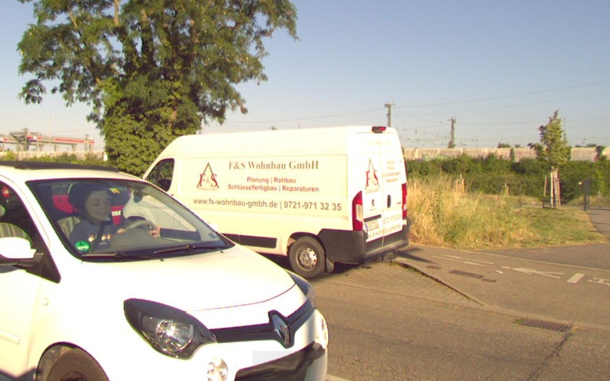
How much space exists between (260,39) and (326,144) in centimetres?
1672

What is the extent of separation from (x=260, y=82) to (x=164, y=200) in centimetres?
1837

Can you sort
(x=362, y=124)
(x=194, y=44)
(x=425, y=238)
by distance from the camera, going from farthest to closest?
(x=194, y=44) → (x=425, y=238) → (x=362, y=124)

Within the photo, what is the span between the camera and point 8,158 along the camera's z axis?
3857 mm

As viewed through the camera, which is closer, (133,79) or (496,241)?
(496,241)

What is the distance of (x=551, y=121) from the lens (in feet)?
117

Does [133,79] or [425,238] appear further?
[133,79]

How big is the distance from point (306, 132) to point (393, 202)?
6.22 feet

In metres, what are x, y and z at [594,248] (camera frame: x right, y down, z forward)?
(6.58, 1.25, 14.73)

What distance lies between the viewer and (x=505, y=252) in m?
12.8

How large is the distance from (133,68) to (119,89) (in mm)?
958

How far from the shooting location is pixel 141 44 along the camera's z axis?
21064 millimetres

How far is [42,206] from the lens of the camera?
488cm

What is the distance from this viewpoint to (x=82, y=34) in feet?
70.0

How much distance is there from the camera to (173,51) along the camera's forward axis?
19.5 m

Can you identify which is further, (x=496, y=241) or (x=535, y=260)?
(x=496, y=241)

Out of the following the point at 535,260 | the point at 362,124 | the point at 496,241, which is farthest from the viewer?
the point at 496,241

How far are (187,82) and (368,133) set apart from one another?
1276cm

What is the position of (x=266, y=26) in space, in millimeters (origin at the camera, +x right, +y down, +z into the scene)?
(-1733, -7195, 25246)

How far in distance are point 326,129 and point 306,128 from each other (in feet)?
1.49

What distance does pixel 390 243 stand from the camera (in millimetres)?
10139

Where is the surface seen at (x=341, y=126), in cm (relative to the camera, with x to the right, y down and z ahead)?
(57, -102, 932)

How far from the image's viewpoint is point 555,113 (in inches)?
1414
